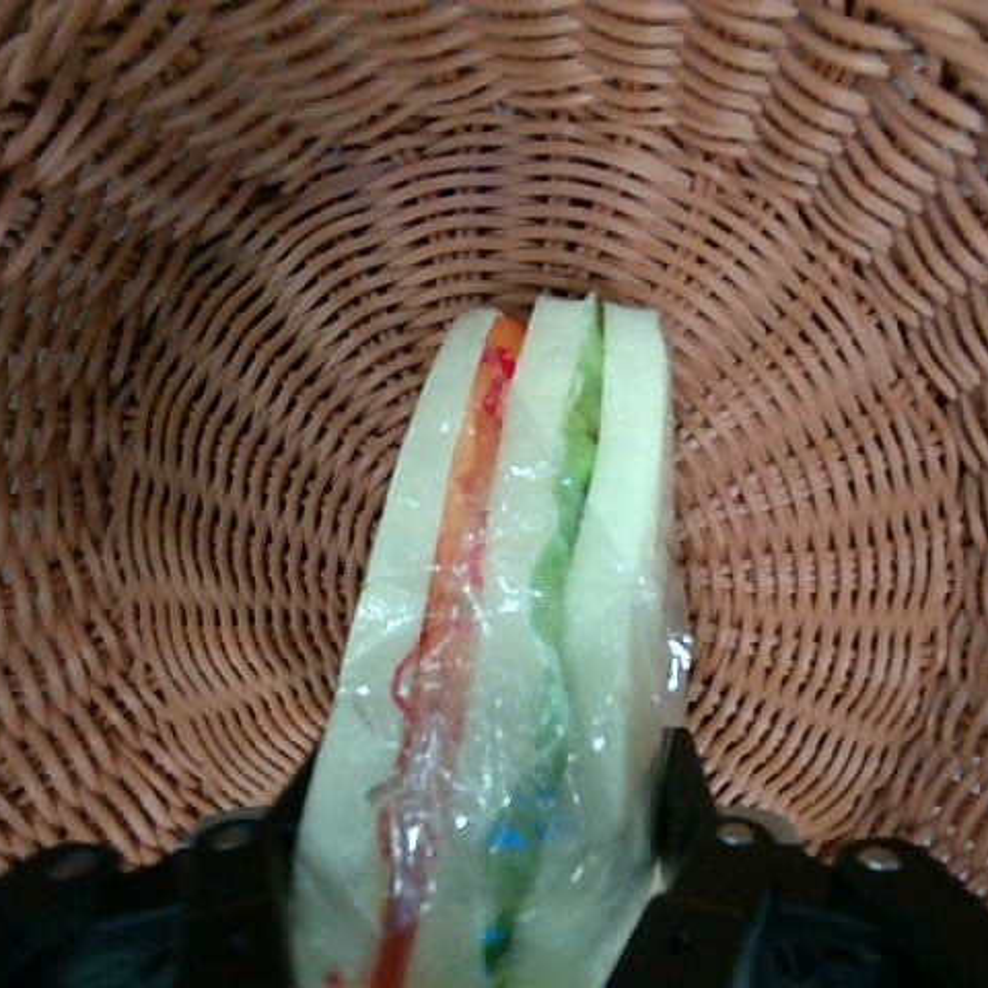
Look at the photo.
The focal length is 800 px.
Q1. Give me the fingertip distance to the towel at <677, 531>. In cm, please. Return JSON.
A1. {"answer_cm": null}

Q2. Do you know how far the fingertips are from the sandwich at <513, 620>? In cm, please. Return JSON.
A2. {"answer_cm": 4}

